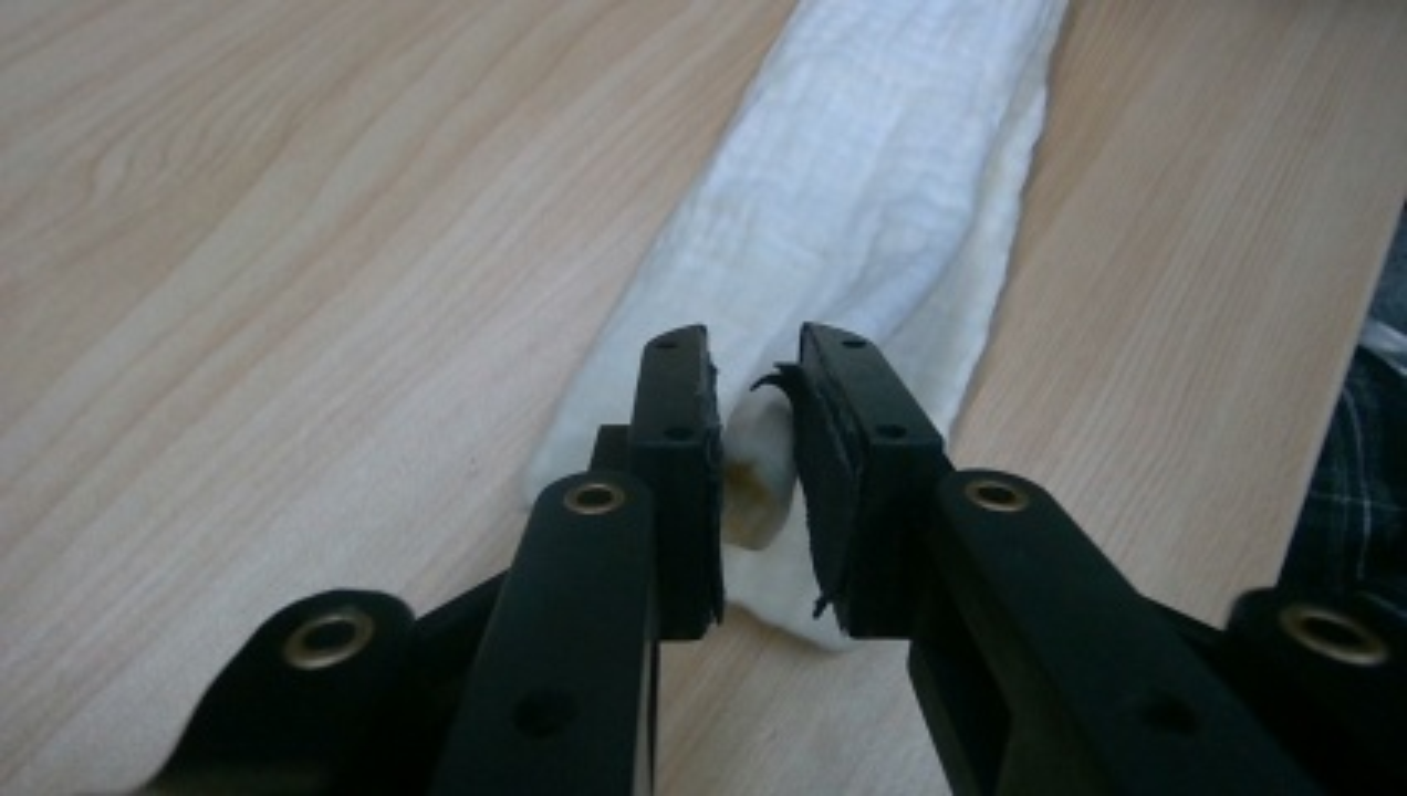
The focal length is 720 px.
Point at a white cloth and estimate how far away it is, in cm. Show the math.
Location: (841, 223)
Endpoints: (687, 198), (984, 344)
Apparent span = sqrt((984 - 687)^2 + (344 - 198)^2) = 331 px
True span: about 8.2 cm
Distance from the camera = focal length * true span / apparent span = 720 * 8.2 / 331 = 17.8 cm
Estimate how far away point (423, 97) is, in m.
0.200
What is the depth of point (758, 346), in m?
0.167
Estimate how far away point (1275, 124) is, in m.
0.227
